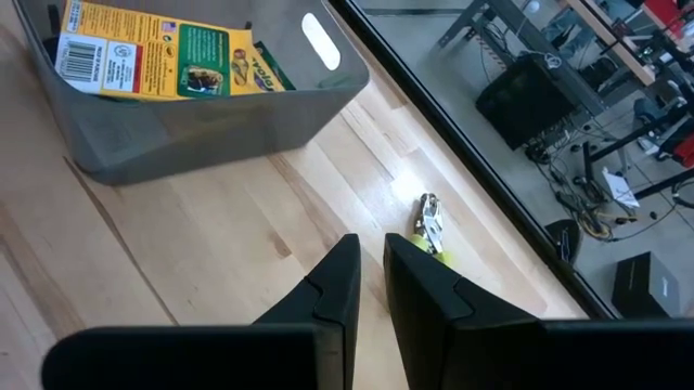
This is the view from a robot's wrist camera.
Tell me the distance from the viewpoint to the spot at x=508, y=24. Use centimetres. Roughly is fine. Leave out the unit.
248
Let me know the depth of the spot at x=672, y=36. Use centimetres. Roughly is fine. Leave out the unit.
231
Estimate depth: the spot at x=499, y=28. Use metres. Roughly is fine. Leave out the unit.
2.71
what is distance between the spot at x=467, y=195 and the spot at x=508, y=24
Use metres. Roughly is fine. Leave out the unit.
2.59
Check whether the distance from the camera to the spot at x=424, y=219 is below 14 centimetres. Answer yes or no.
no
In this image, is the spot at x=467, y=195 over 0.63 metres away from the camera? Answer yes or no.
no
